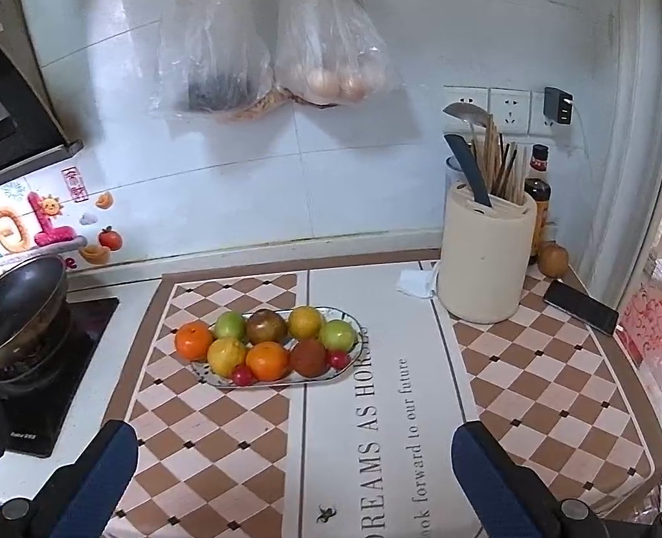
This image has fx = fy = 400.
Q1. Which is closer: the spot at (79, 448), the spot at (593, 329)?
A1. spot at (79, 448)

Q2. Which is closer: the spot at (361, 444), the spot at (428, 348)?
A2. spot at (361, 444)

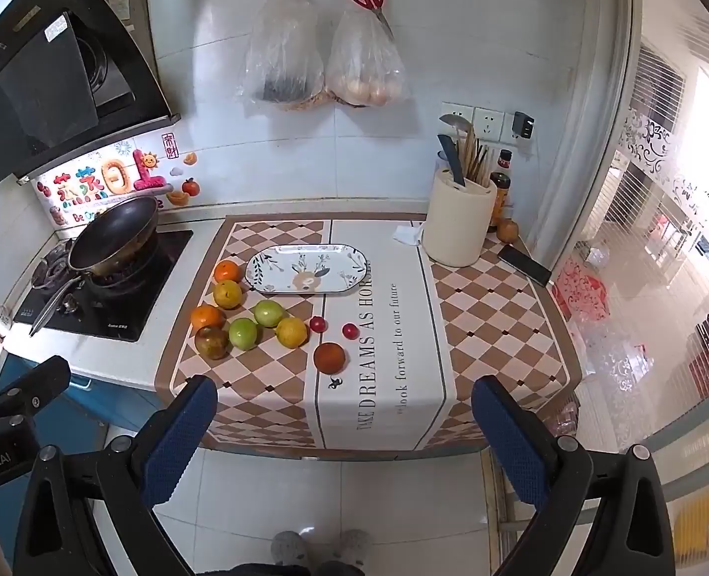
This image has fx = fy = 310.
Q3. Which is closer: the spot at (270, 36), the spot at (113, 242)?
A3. spot at (270, 36)

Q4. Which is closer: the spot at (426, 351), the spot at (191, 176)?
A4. spot at (426, 351)

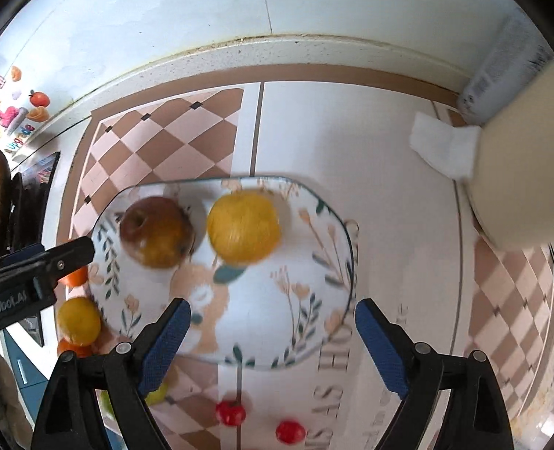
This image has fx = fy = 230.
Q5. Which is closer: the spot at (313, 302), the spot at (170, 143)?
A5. spot at (313, 302)

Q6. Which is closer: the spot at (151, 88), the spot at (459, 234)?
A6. spot at (459, 234)

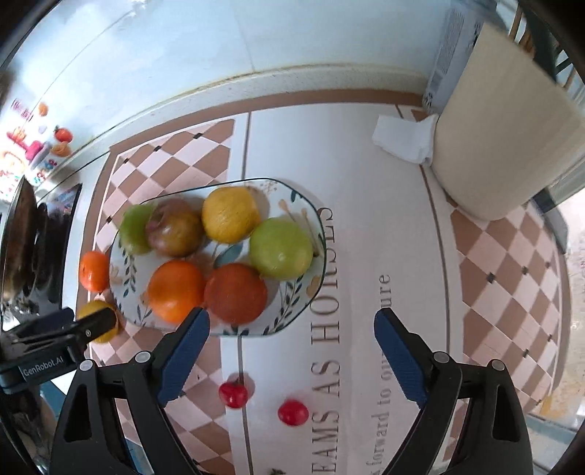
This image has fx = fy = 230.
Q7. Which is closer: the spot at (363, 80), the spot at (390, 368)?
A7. spot at (390, 368)

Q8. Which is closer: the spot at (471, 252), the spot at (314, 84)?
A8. spot at (471, 252)

